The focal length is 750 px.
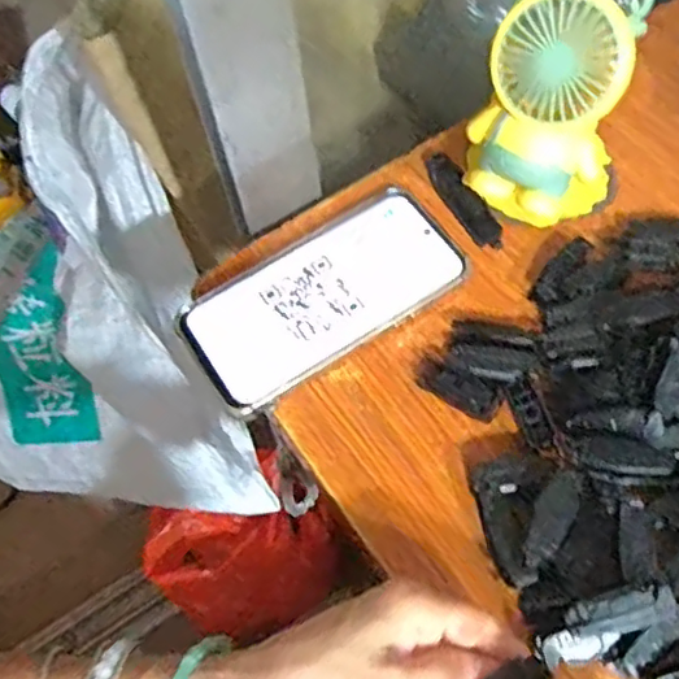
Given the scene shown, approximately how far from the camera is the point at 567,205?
0.473m

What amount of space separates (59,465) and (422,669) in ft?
1.895

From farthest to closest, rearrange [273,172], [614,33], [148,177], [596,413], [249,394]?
[148,177]
[273,172]
[249,394]
[596,413]
[614,33]

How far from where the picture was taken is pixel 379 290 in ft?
1.461

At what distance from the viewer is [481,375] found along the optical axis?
413 millimetres

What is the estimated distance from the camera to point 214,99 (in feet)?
1.312

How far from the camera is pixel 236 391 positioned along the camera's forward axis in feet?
1.397

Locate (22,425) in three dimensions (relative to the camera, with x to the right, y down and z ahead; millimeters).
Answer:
(-328, 89, 793)

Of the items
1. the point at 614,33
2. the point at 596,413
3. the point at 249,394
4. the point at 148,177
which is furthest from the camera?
the point at 148,177

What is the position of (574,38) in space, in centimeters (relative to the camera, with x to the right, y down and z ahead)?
(11.1, -14.2, 35.2)

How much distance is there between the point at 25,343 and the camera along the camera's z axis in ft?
2.553

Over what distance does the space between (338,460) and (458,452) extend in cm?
6.6

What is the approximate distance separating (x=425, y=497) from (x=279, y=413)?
0.093 metres

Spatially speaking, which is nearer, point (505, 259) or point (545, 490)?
point (545, 490)

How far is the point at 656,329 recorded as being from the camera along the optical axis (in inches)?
15.57

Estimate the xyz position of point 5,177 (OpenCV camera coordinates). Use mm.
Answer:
(-468, -228, 1075)

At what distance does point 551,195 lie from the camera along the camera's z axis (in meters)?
0.399

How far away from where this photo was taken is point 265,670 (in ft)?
0.988

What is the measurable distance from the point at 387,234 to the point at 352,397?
10.5cm

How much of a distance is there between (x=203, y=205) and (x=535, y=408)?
0.388 meters

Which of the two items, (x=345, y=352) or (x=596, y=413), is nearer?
(x=596, y=413)

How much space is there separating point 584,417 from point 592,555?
0.230 ft

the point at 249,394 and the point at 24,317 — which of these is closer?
the point at 249,394
